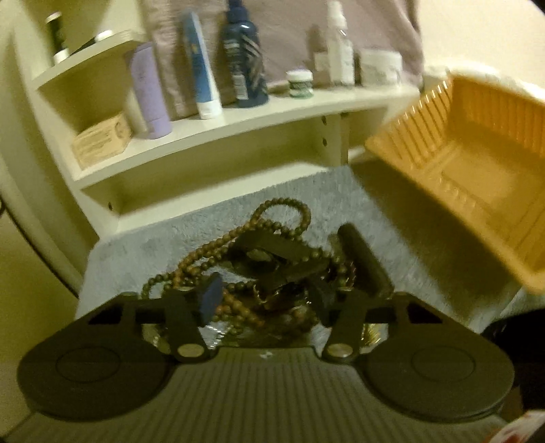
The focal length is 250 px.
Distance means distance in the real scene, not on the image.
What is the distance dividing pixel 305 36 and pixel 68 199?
433 mm

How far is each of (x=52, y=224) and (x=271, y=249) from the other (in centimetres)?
38.1

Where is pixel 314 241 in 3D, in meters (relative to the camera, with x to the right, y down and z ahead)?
(0.044, 0.023, 0.229)

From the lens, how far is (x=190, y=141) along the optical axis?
24.3 centimetres

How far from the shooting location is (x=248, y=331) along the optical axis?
6.58 inches

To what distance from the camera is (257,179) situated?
336mm

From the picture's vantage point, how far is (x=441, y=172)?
0.262 meters

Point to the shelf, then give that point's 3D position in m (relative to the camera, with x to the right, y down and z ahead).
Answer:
(238,115), at (-0.031, -0.111, 0.263)

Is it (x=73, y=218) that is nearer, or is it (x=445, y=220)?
(x=445, y=220)

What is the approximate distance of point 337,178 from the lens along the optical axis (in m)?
0.298

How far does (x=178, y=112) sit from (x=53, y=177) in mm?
233

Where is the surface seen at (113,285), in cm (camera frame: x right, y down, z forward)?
(-15.6, 7.1, 21.9)

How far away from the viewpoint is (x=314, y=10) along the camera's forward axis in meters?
0.248

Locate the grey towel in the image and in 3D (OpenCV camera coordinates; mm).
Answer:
(143,245), at (-137, 33, 259)

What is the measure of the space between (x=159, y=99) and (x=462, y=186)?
358 mm

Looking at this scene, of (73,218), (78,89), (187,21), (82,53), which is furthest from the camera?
(73,218)

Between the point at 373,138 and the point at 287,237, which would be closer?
the point at 287,237

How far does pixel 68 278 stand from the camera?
0.344 metres

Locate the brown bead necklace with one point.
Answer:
(282, 211)

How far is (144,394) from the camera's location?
40 millimetres
